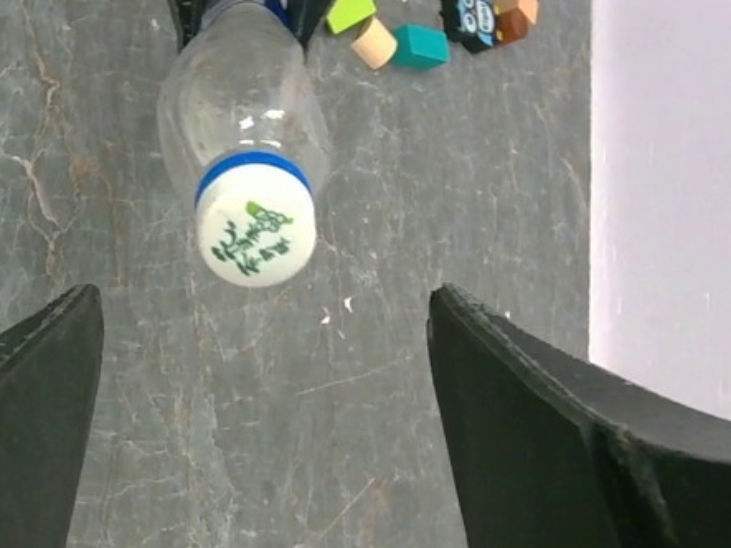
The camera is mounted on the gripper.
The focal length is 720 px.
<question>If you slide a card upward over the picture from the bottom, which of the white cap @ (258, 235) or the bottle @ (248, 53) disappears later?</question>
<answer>the bottle</answer>
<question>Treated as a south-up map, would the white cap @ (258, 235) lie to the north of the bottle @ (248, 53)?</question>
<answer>yes</answer>
